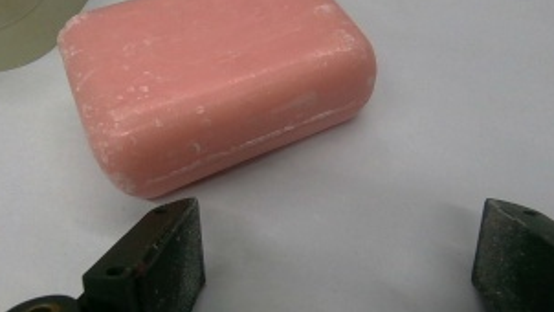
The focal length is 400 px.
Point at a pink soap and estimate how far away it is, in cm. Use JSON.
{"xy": [215, 74], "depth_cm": 9.8}
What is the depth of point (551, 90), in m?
0.138
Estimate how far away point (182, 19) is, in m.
0.107
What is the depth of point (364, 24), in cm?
15.1
